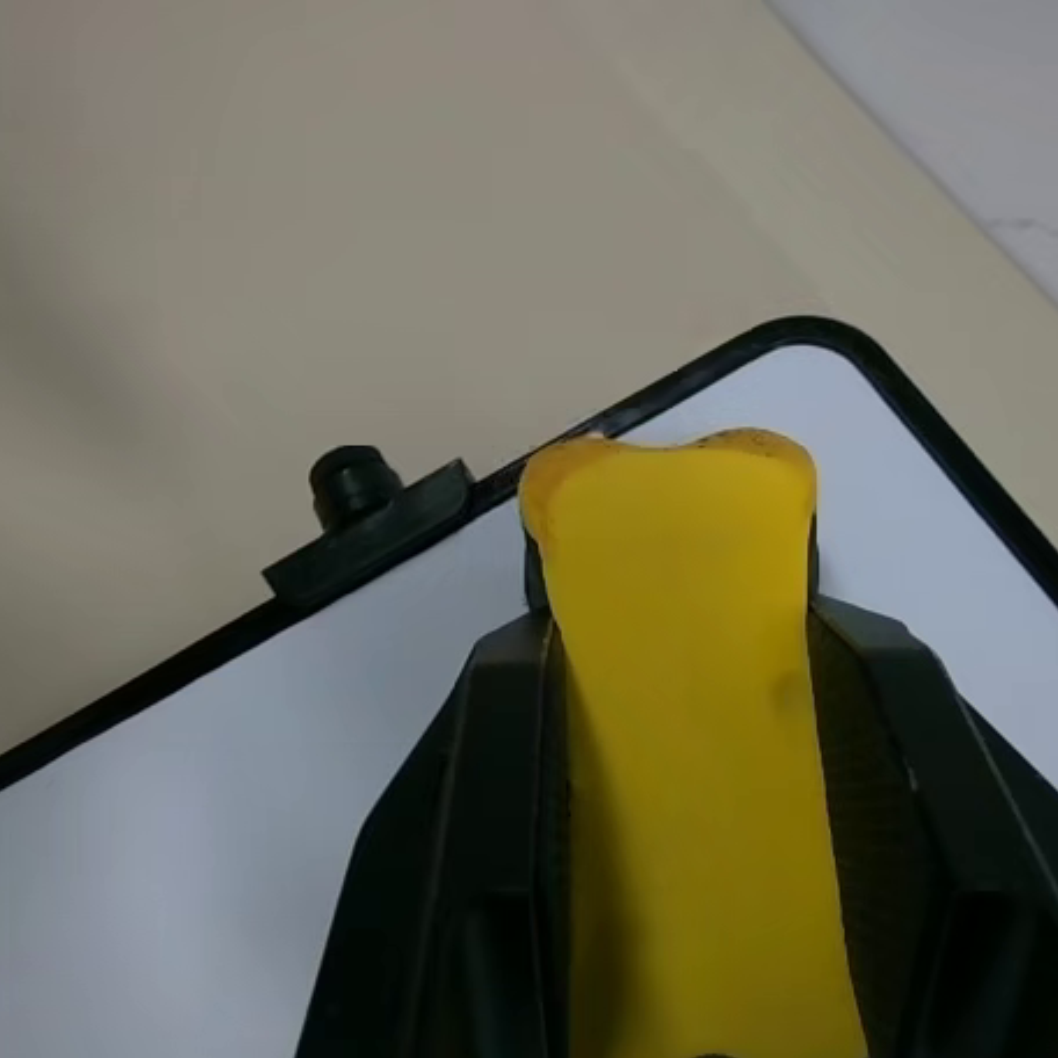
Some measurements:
Quick check: width of the side knob? Give it in cm.

1.2 cm.

please estimate depth for the side knob
(a) 28.3 cm (b) 6.1 cm (c) 13.2 cm (d) 60.8 cm

c

need distance the yellow eraser to the side knob
(a) 10.3 cm (b) 16.6 cm (c) 6.3 cm (d) 3.9 cm

c

How far is the yellow eraser from me, looking through this camera?
(a) 9.4 cm (b) 5.7 cm

a

